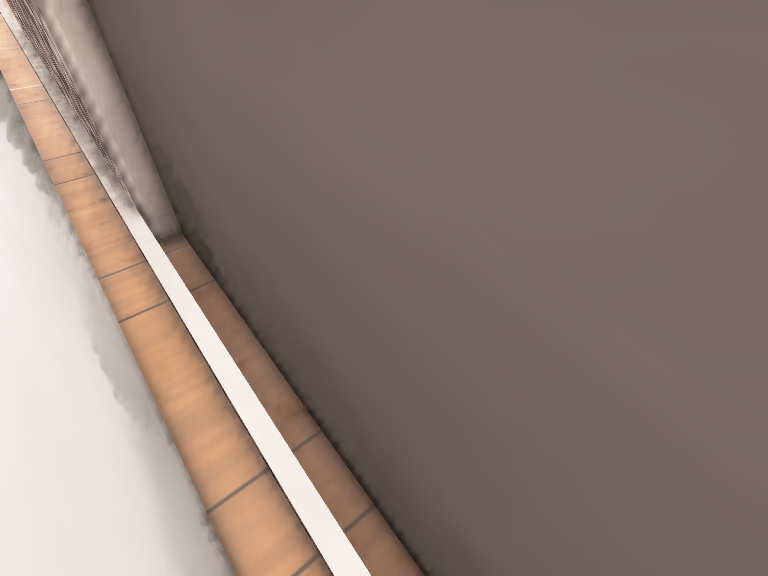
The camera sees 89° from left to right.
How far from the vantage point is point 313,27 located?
174 mm

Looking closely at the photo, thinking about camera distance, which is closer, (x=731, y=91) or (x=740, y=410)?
(x=731, y=91)

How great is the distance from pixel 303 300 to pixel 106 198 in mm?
849

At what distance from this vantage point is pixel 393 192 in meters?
0.182

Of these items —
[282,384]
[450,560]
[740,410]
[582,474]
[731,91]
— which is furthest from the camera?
[282,384]

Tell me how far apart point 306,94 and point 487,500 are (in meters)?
0.263

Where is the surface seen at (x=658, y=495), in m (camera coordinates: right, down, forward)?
(0.097, 0.073, 0.138)

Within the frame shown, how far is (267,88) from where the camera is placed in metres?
0.235

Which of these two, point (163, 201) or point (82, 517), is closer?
point (82, 517)

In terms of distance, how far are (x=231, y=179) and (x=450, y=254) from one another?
0.290m

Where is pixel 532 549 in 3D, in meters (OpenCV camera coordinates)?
(0.088, 0.155, 0.231)

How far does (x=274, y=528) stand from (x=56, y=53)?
78.7 centimetres

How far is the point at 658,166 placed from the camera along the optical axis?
9.4 cm

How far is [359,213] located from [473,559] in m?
0.296

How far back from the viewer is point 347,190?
214 mm

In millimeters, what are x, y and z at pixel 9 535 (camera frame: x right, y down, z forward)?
(-126, 84, 132)

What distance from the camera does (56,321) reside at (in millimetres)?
327

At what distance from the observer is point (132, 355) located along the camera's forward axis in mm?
653

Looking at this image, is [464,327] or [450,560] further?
[450,560]

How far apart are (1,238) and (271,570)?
1.491 ft

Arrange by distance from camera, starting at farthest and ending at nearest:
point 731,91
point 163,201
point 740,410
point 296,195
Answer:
1. point 163,201
2. point 296,195
3. point 740,410
4. point 731,91

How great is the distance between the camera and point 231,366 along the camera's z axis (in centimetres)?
56.4

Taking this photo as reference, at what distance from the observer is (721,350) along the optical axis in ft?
0.330
